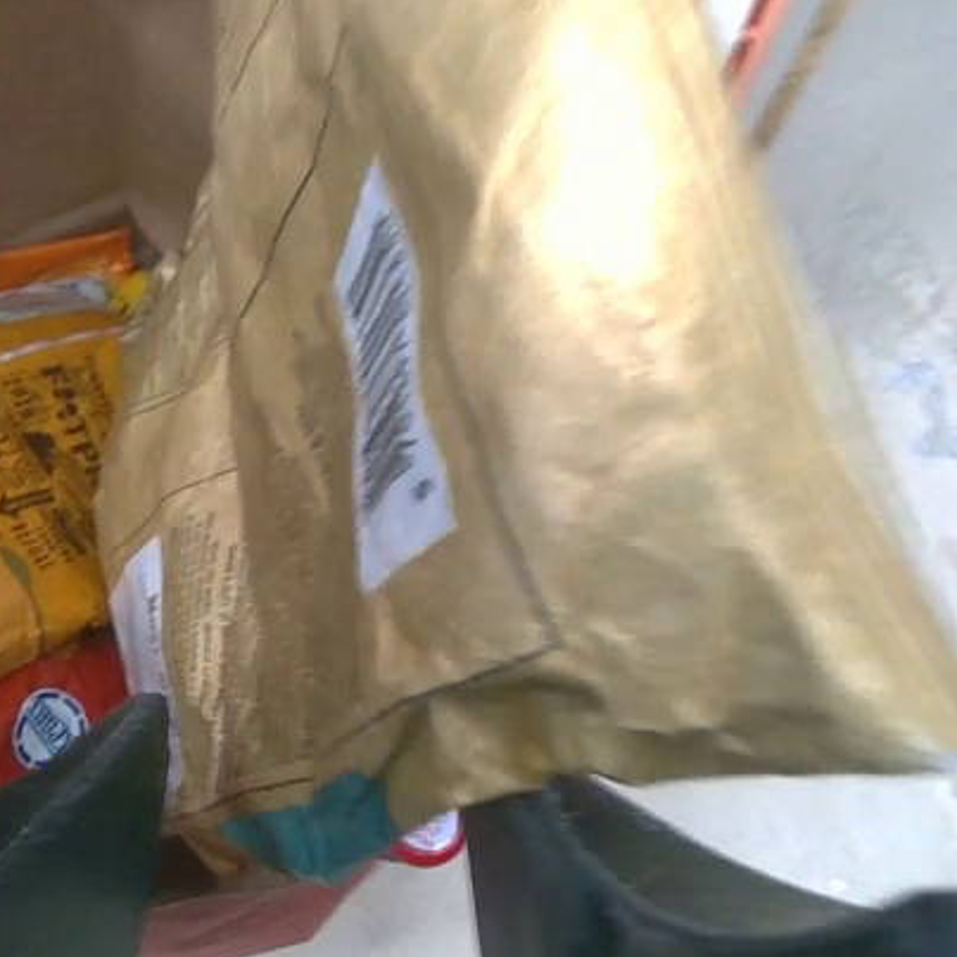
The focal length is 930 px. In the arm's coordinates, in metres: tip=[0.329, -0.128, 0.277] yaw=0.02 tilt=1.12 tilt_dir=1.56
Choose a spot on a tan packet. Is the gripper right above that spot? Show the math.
Tan packet: pixel (542, 452)
Going straight down, the gripper lands at: (288, 782)
Error right in the picture: about 0.018 m
Error up in the picture: about 0.015 m
Picture right, in the arm's axes = (cos(yaw), sin(yaw)) = (cos(0.02), sin(0.02)) = (1.000, 0.020)
Picture up, in the arm's axes = (-sin(yaw), cos(yaw)) = (-0.020, 1.000)
Move = error right * picture right + error up * picture up = 0.018 * (1.000, 0.020) + 0.015 * (-0.020, 1.000) = (0.018, 0.015) m
Goal = tip + move = (0.329, -0.128) + (0.018, 0.015) = (0.347, -0.113) m
Distance to move = sqrt(0.018^2 + 0.015^2) = 0.023 m
Lined up (within 0.02 m)? 0.023 >= 0.02, so no
